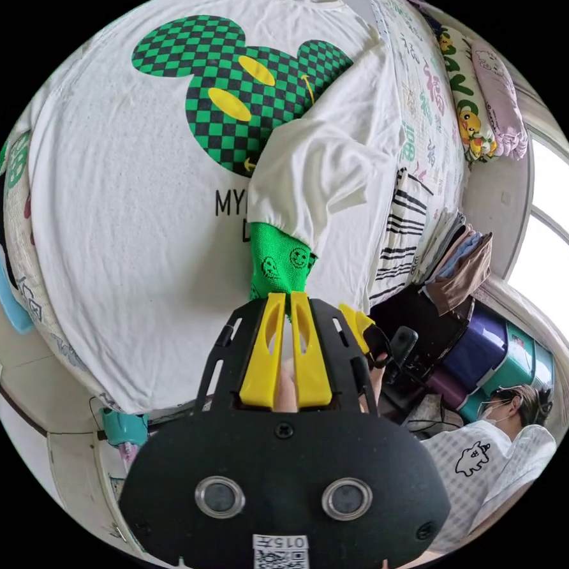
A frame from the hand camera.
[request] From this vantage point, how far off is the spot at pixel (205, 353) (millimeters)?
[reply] 209
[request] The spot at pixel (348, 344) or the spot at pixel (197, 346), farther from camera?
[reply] spot at pixel (197, 346)
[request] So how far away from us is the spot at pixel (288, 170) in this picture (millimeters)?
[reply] 139
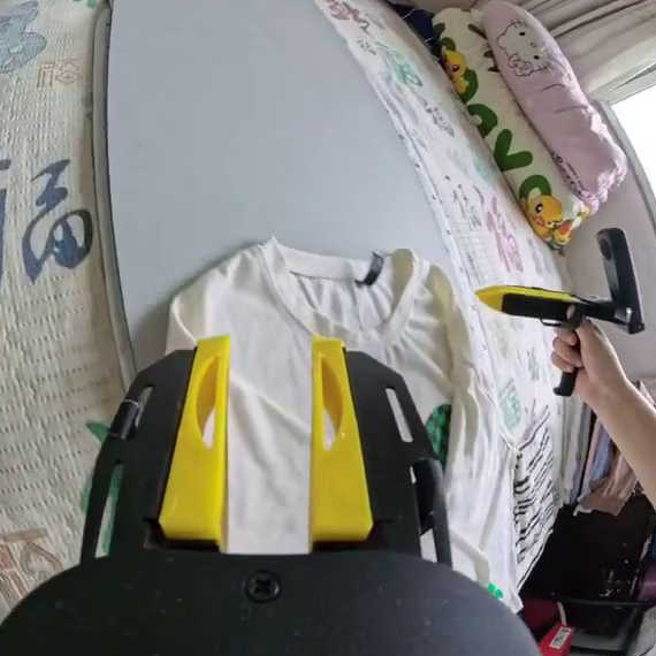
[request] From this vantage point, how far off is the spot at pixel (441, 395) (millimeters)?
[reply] 336
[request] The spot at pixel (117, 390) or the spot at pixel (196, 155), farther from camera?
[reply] spot at pixel (196, 155)
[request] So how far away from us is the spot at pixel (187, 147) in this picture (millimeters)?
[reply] 215
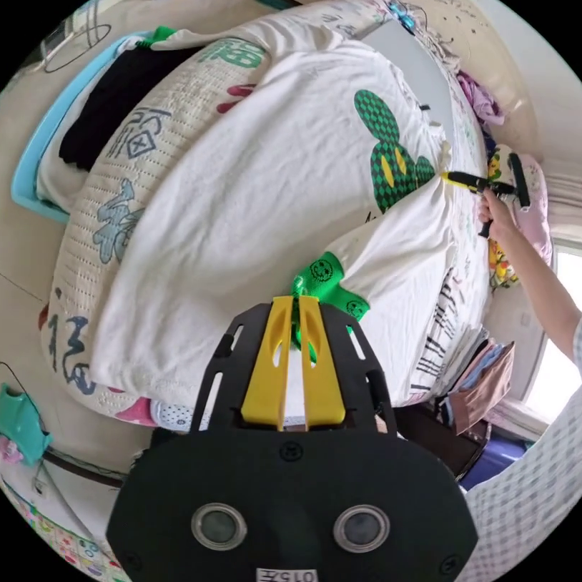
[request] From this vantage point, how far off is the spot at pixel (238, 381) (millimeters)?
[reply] 71
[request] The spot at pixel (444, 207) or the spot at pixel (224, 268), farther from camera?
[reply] spot at pixel (444, 207)
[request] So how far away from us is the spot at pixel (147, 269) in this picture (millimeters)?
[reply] 135
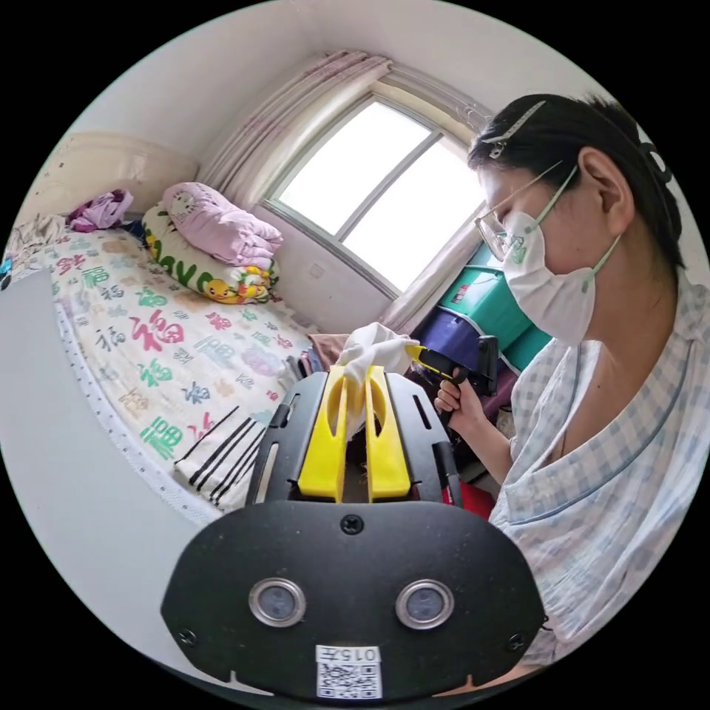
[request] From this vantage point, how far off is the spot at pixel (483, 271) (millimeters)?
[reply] 862
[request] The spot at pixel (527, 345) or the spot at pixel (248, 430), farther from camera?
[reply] spot at pixel (527, 345)
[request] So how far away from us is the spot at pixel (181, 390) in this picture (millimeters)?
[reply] 417
